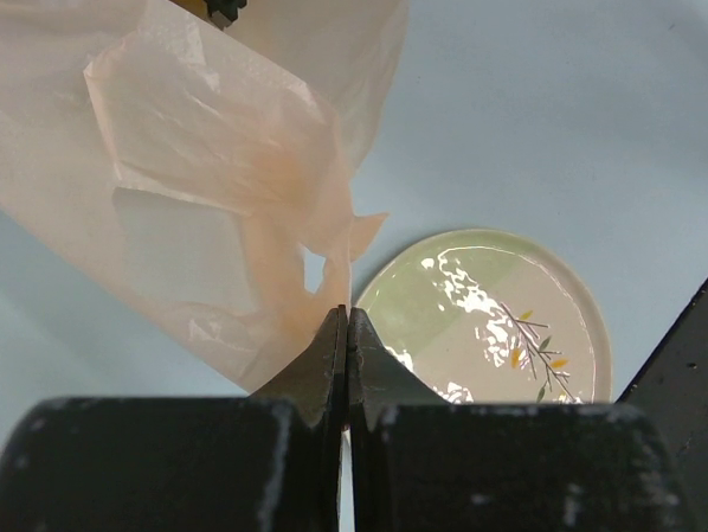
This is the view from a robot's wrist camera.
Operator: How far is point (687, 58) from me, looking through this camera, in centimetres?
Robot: Somewhere near 39.2 cm.
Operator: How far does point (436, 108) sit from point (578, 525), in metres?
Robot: About 0.350 m apart.
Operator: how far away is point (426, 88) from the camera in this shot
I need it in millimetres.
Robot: Estimated at 348 mm.
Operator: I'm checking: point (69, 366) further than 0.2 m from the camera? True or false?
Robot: True
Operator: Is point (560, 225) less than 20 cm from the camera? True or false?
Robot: False
